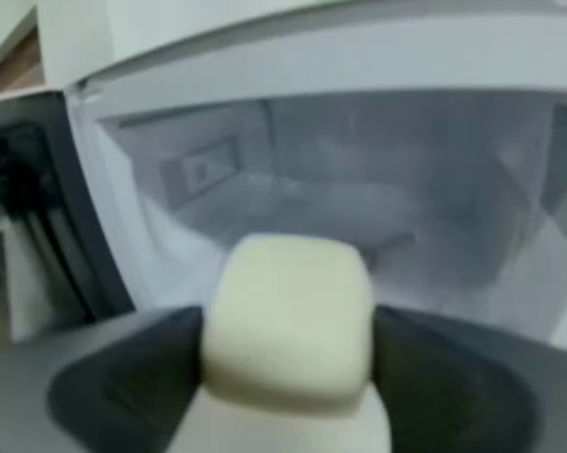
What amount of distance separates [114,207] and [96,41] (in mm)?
530

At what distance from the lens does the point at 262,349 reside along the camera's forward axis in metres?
0.088

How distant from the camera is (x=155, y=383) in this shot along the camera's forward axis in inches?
2.84

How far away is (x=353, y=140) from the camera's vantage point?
0.363 metres

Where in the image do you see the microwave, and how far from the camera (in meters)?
(465, 45), 0.066 meters

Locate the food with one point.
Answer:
[282, 321]

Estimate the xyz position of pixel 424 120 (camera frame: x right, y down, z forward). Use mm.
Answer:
(177, -128, 310)

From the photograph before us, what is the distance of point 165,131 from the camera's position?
0.243 meters

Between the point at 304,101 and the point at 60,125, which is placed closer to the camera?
the point at 60,125

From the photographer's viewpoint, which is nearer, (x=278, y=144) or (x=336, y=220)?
(x=336, y=220)

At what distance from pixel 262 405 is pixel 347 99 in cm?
34.8

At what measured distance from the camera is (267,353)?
88mm

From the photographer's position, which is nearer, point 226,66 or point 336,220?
point 226,66

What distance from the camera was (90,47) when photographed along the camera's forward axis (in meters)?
0.469

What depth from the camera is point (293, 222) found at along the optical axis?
1.179 ft

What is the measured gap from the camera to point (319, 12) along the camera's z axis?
0.079 metres

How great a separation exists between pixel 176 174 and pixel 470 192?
358 millimetres

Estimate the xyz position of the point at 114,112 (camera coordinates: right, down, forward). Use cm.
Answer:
(-11.1, -7.1, 15.6)

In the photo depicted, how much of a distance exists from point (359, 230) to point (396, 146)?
0.403 ft
